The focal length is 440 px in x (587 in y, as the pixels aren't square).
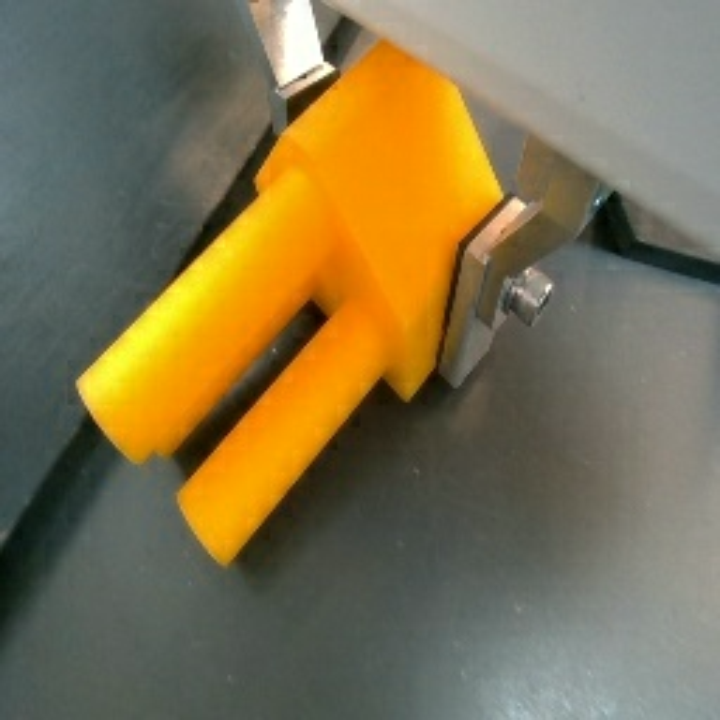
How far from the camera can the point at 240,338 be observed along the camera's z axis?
0.359 feet

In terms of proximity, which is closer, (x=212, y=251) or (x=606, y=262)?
(x=212, y=251)

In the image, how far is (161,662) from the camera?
0.112 metres

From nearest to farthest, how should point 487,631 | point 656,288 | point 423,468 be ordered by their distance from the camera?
point 487,631, point 423,468, point 656,288

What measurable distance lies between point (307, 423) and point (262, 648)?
0.146 feet

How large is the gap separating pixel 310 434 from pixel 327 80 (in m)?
0.091

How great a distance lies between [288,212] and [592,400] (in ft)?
0.329

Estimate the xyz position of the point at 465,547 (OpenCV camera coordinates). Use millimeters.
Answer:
(31, 37, 119)

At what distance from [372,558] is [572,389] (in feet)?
0.242

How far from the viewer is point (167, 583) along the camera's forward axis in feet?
0.396

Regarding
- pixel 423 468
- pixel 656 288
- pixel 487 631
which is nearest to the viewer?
pixel 487 631

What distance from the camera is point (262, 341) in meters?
0.116

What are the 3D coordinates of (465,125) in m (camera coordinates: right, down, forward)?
(0.032, -0.050, 0.122)

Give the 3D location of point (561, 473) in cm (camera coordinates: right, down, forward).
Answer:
(6.0, 2.4, 12.6)

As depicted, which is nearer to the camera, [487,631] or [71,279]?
[487,631]

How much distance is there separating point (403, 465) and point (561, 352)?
0.197 feet

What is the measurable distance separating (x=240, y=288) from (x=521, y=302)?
7.1 cm

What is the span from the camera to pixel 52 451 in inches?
5.06

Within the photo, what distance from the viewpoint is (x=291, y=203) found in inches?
4.35

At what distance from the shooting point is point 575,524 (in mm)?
119

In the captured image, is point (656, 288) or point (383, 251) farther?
point (656, 288)

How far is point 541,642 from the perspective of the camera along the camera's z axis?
107 millimetres

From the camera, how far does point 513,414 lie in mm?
135
